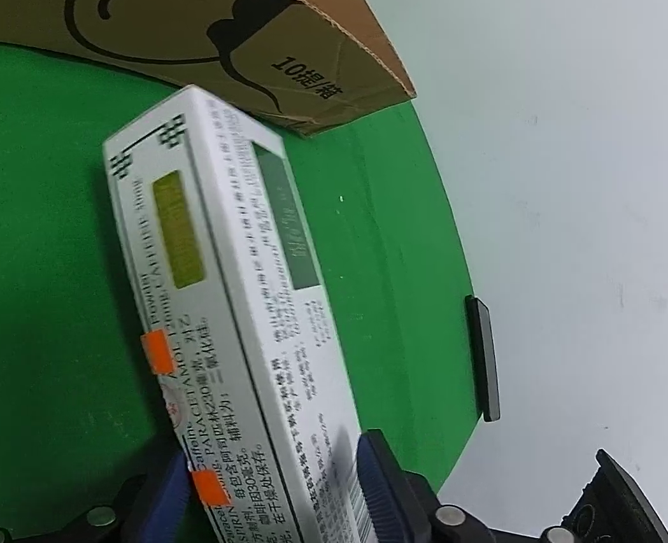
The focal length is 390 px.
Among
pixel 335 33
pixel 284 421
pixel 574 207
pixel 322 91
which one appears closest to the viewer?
pixel 284 421

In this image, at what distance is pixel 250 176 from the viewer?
107 mm

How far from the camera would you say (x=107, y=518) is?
0.059 m

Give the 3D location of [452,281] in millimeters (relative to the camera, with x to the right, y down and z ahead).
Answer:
(151, 8, 484)

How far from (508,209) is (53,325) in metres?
0.625

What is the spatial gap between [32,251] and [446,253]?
46.4 centimetres

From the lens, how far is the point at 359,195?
0.293 m

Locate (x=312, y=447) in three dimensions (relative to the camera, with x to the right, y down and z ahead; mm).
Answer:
(-5, 47, 97)

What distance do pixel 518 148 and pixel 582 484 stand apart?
1.823 feet

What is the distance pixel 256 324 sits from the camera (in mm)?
88

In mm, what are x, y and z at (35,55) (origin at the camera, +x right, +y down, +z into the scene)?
(-103, -88, 97)

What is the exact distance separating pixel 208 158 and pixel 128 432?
8.2 centimetres

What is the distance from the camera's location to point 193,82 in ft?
0.510

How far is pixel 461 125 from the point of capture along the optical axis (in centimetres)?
62.2

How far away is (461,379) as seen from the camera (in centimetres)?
42.2

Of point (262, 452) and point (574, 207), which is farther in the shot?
point (574, 207)

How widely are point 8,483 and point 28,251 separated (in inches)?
2.56

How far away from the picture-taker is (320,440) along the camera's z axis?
0.335 ft

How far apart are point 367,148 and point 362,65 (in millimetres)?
178

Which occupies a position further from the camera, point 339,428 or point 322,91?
point 322,91

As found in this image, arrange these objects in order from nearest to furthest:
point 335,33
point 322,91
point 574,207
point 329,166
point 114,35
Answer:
point 114,35 → point 335,33 → point 322,91 → point 329,166 → point 574,207

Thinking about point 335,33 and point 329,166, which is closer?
point 335,33

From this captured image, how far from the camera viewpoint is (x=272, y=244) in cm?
10.8
